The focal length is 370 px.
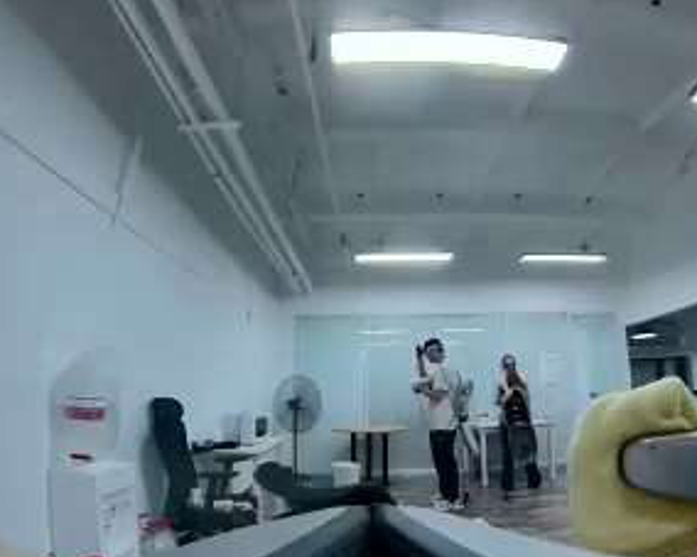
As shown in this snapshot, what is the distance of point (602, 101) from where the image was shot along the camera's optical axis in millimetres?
2665

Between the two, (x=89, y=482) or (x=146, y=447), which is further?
(x=146, y=447)

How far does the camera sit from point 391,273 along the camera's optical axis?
5.322 metres

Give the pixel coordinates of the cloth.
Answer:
(609, 494)

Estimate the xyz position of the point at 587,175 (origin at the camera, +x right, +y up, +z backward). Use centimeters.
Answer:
(260.0, 119.6, -363.0)

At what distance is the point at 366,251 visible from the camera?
538.0cm

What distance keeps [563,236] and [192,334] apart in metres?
4.836

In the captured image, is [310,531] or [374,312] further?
[374,312]

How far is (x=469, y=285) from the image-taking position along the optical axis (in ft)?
16.859

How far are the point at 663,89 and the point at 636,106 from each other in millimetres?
281

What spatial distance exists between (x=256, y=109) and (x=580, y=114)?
284.2cm

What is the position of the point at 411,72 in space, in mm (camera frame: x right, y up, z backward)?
(480, 1665, -2819)

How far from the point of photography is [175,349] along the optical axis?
2.627 meters

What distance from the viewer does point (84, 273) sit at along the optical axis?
1775 mm

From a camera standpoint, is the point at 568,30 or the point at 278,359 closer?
the point at 568,30

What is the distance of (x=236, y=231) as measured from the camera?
152.75 inches

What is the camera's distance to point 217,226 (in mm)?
3427

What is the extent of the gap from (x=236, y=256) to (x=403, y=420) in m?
2.923
